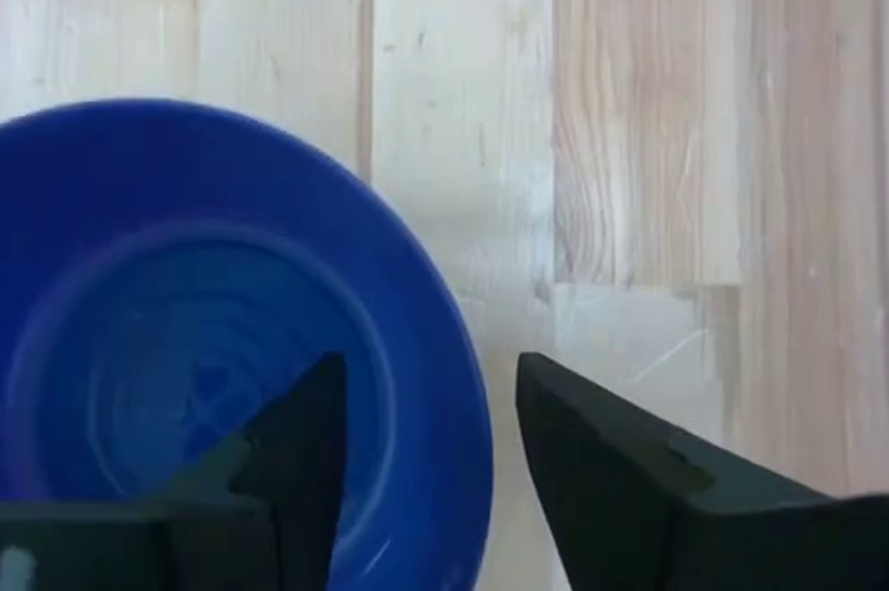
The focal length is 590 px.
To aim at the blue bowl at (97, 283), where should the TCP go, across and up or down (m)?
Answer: Jog 0.073 m to the left and 0.007 m up.
